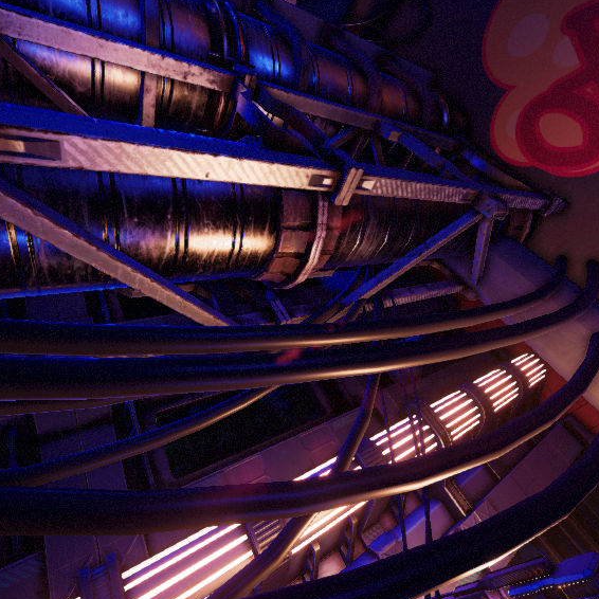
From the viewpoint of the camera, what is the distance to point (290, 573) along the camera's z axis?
173 inches

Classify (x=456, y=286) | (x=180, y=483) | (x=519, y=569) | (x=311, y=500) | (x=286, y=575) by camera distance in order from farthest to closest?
(x=456, y=286) > (x=180, y=483) > (x=286, y=575) > (x=519, y=569) > (x=311, y=500)

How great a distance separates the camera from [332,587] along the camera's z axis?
144 cm

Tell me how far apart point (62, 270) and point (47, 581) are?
3.38m

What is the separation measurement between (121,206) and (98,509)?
1852 millimetres

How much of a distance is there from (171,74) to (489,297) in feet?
19.5

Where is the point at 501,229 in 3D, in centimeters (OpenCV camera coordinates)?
(363, -126, 593)

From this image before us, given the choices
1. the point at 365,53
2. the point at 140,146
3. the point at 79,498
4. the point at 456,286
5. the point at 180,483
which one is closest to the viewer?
the point at 79,498

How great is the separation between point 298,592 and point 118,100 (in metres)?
4.85

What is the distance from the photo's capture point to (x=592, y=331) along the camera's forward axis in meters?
4.94

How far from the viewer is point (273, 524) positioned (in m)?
3.99

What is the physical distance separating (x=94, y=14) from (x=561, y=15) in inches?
304

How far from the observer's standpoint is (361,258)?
4.30 metres

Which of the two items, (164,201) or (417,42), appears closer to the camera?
(164,201)

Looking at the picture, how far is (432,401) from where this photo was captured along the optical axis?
718 cm

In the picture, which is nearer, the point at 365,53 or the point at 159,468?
the point at 159,468

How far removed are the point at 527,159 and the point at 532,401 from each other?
640cm

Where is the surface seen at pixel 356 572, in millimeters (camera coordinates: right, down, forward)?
(261, 1237, 1532)

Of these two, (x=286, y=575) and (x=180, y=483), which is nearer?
(x=286, y=575)

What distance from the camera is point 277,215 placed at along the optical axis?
317 centimetres

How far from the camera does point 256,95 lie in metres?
4.15

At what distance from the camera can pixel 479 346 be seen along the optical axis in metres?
2.74

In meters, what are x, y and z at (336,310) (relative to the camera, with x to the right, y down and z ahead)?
(0.47, 0.14, 4.23)
